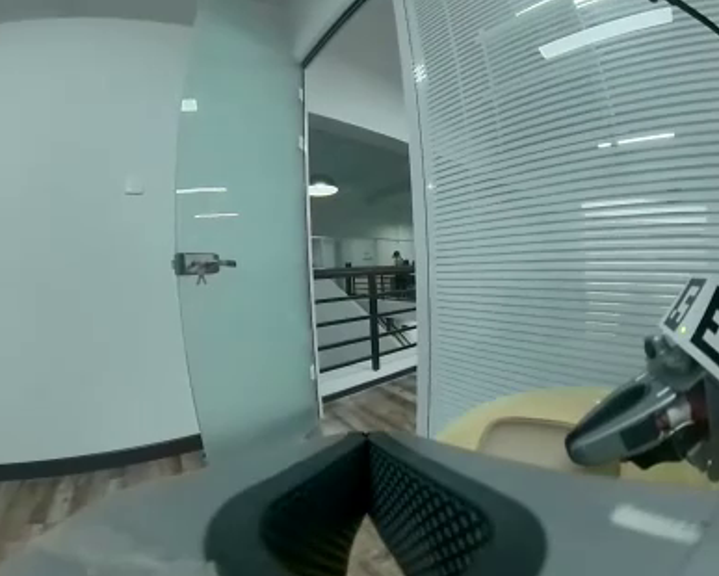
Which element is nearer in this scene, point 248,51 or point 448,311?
point 448,311

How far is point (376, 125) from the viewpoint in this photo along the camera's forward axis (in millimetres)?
2118

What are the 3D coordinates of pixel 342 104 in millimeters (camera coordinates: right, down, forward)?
(-121, -1398, 1912)

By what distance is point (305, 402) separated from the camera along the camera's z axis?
5.149ft

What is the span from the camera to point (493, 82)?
2.114 feet

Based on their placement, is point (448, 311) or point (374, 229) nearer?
point (448, 311)

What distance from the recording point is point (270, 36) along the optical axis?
3.852 ft

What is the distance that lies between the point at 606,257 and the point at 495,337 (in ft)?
1.153

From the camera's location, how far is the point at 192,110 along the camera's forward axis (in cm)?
78.6

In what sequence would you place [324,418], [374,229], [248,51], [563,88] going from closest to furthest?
1. [563,88]
2. [248,51]
3. [324,418]
4. [374,229]

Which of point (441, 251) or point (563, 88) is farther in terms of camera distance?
point (441, 251)

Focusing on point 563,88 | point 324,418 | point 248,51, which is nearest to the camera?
point 563,88

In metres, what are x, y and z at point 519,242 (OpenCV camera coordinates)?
(0.412, -0.117, 0.665)

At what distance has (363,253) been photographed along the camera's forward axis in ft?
8.508

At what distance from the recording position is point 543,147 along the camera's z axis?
58.1cm

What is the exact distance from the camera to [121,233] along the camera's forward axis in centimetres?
110.3

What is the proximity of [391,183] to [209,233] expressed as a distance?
7.366 feet

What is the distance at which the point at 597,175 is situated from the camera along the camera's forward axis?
49.2 cm

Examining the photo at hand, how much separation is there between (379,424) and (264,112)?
1879 mm

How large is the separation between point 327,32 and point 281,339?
1695 mm

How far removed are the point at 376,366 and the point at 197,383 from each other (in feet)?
5.483

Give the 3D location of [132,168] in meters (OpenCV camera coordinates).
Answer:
(-1.131, -0.602, 1.106)

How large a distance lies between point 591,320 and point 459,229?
16.99 inches
